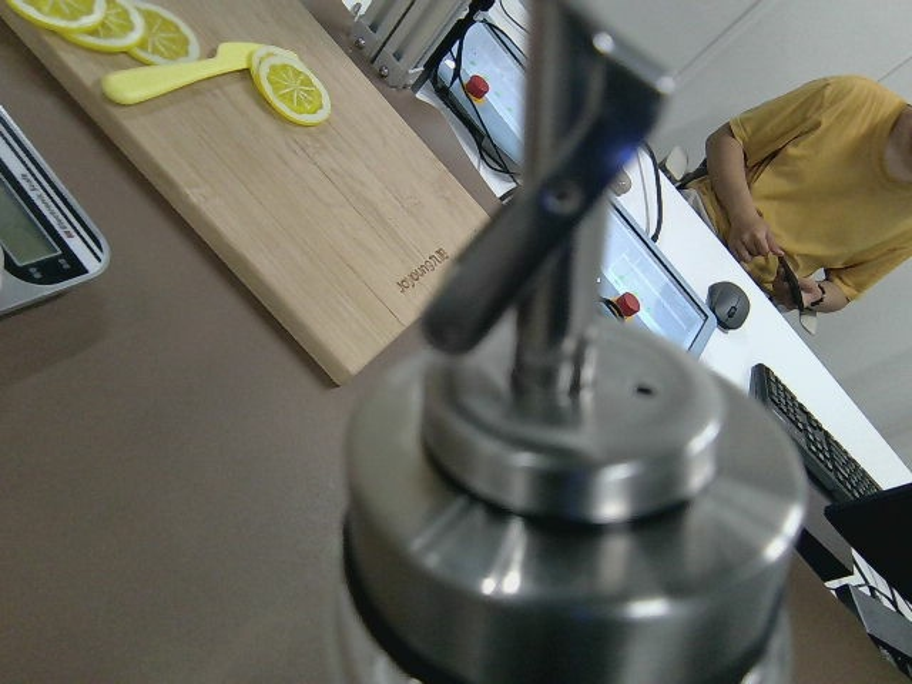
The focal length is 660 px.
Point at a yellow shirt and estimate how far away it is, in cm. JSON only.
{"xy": [837, 214], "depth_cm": 158.9}
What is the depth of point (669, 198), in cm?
115.9
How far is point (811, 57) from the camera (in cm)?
202.8
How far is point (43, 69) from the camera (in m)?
0.393
